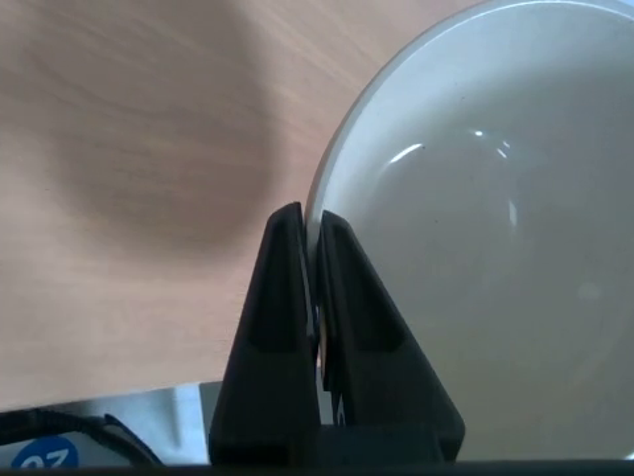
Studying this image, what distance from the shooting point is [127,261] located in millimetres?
125

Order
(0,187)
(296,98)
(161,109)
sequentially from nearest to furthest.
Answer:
1. (0,187)
2. (161,109)
3. (296,98)

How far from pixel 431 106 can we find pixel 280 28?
0.094 m

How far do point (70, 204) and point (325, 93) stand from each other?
0.489 ft

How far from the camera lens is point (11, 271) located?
9.9cm

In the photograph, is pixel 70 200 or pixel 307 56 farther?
pixel 307 56

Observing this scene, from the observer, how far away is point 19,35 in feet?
0.350

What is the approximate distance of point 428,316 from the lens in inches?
6.42

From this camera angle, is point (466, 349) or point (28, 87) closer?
point (28, 87)

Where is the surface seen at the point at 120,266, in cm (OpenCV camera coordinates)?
(-5.9, 0.8, 12.3)

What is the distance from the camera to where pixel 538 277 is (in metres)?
0.168

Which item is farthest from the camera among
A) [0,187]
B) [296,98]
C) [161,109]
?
[296,98]

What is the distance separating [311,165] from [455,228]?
0.076m

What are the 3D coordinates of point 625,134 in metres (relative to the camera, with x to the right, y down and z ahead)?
(0.101, -0.034, 0.150)

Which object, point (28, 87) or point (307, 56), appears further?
point (307, 56)

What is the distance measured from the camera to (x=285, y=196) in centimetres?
19.0

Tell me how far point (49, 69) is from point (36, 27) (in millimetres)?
12

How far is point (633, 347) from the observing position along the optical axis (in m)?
0.156

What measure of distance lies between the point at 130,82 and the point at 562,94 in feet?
0.458

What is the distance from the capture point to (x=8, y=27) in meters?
0.105

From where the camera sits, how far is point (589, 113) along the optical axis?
149mm

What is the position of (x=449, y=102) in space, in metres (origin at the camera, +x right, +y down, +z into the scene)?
(0.042, -0.044, 0.143)
